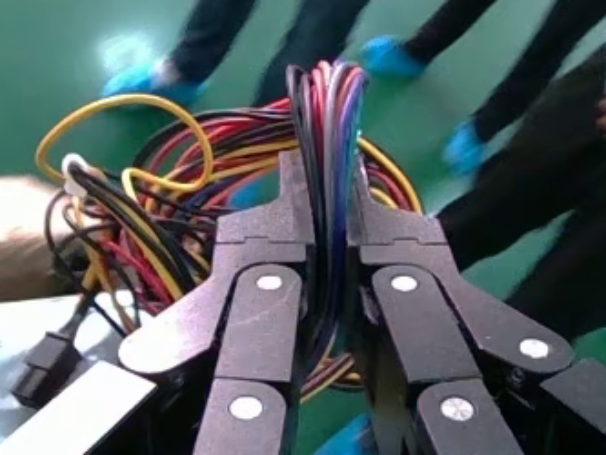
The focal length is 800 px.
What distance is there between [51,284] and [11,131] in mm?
1362

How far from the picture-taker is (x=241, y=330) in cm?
10.5

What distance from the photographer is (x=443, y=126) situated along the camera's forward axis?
263.1cm

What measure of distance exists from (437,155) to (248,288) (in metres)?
2.447

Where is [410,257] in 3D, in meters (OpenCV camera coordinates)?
(0.017, 0.005, 0.127)

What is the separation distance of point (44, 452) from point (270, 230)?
6.1 centimetres

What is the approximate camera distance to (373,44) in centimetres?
263.2

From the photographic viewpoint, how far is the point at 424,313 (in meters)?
0.108

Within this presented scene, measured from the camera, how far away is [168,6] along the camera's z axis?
224.3 centimetres

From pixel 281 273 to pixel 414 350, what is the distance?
0.027 meters

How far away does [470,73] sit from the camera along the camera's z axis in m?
2.920

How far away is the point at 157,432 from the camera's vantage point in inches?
3.80

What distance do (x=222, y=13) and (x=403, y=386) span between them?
158.0cm

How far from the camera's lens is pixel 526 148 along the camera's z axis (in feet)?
4.137

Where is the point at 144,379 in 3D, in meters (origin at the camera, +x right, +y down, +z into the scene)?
(-0.019, 0.018, 0.096)

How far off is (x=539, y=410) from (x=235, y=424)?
0.037 metres

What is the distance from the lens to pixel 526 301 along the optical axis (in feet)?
4.370

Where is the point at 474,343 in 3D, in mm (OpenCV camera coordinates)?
(22, 15, 105)
